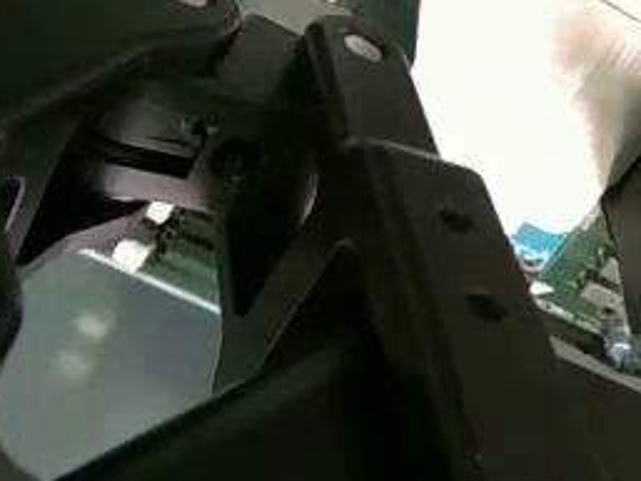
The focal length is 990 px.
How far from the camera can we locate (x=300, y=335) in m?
0.095

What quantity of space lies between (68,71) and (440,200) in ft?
0.112

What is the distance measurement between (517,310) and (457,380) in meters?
0.012

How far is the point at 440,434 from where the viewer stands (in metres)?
0.067

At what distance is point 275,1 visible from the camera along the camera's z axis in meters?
0.257

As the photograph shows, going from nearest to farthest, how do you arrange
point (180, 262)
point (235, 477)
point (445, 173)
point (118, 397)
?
point (235, 477) → point (445, 173) → point (118, 397) → point (180, 262)

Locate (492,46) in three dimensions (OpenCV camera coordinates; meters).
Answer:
(0.025, -0.028, 0.138)

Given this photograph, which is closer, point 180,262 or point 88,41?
point 88,41

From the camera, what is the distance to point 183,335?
0.308 metres

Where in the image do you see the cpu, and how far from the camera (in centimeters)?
(525, 36), 13.7 centimeters

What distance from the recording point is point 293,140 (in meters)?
0.106

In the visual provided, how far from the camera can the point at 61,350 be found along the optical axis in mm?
286

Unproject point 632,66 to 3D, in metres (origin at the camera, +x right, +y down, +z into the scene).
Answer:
(0.045, -0.025, 0.138)

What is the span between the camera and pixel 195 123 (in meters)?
0.105

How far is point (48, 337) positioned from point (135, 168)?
0.192 meters

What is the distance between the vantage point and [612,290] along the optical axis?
29.5 centimetres

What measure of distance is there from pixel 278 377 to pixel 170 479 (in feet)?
0.044

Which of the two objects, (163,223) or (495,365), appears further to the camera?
(163,223)
